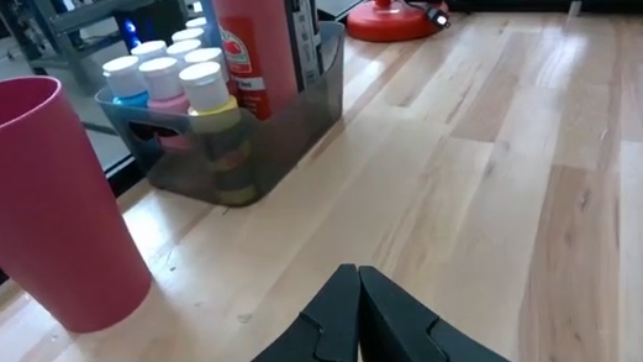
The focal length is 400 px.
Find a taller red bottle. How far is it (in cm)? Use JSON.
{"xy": [252, 17], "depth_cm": 27.1}
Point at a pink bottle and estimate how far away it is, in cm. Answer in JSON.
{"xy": [159, 69], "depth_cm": 27.2}
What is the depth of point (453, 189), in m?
0.294
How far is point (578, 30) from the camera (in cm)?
50.2
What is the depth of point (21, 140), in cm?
16.4
